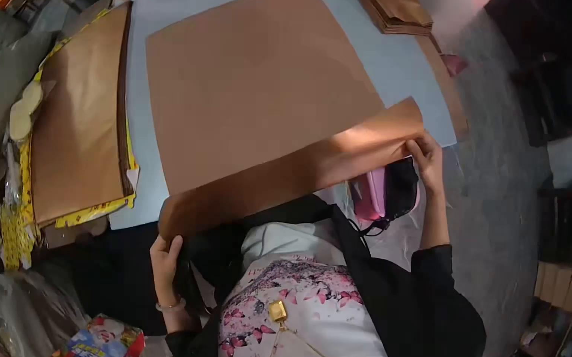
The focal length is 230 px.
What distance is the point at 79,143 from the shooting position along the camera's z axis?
1.411 feet

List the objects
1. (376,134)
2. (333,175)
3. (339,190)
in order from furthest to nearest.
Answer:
(339,190) → (333,175) → (376,134)

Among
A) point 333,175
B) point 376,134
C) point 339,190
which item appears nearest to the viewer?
point 376,134

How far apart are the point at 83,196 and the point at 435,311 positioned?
2.952ft

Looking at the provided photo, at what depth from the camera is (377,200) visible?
801 millimetres

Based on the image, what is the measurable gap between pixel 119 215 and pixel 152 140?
19.7 cm

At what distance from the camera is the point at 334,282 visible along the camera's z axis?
0.24 m

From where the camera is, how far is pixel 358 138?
304mm

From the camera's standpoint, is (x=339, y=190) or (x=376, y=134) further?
(x=339, y=190)

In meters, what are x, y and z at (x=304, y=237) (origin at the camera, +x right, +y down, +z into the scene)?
(0.039, 0.116, 0.445)

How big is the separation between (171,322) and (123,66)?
25.53 inches

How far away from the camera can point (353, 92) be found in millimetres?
448

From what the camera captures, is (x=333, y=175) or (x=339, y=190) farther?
(x=339, y=190)

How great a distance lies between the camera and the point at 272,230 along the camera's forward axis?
47.5 cm

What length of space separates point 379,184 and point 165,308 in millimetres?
773

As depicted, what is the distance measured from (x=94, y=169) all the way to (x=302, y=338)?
0.58 meters

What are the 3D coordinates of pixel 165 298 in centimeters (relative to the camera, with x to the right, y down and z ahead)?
(-23.3, 23.7, 35.9)

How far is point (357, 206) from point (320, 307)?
81.2cm

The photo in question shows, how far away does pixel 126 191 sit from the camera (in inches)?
16.77

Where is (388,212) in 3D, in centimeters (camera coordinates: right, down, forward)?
(38.3, 12.1, 78.9)

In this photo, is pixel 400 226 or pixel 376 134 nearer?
pixel 376 134

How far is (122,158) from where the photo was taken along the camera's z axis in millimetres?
428

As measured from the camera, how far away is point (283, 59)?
0.45m
